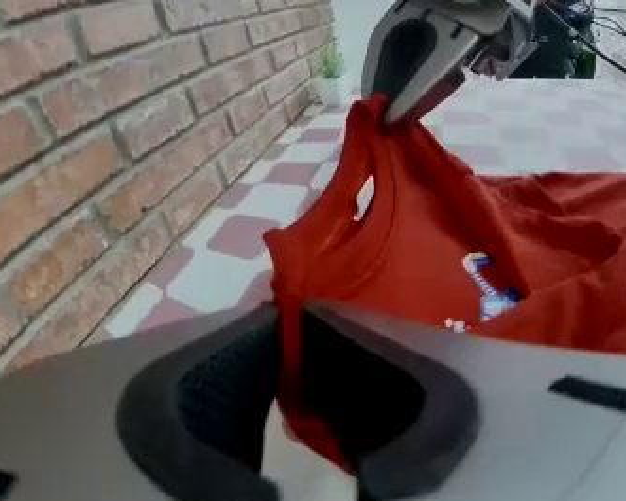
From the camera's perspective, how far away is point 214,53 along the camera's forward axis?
0.33 meters

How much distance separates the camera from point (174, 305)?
11.37 inches

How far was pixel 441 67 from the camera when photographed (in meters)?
0.17

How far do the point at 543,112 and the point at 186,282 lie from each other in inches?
25.27

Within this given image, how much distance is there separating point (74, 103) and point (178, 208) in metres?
0.18

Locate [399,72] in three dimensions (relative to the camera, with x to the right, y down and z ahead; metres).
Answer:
(0.081, -0.151, 0.214)

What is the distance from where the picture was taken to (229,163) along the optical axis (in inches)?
16.60

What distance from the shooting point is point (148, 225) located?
1.019ft

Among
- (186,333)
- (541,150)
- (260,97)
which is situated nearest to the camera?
(186,333)

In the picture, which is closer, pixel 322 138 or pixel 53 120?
pixel 53 120

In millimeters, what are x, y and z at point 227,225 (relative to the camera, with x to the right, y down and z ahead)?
(-111, -29, 367)

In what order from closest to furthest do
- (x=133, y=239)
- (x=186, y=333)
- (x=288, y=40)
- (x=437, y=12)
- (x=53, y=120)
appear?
(x=186, y=333) → (x=437, y=12) → (x=53, y=120) → (x=133, y=239) → (x=288, y=40)

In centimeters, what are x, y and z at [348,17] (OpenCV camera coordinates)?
(13.5, -73.3, 71.6)

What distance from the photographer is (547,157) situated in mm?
333

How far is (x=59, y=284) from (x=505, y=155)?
0.56 m

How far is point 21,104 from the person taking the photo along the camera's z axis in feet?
0.49

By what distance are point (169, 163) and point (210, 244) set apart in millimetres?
116

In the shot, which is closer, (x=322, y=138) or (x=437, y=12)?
(x=437, y=12)

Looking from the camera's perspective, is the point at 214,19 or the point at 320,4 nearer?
the point at 214,19

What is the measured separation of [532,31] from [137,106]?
390mm

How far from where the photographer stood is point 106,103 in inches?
8.69

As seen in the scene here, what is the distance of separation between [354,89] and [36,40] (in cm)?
70.3

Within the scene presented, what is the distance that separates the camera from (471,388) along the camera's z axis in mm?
59
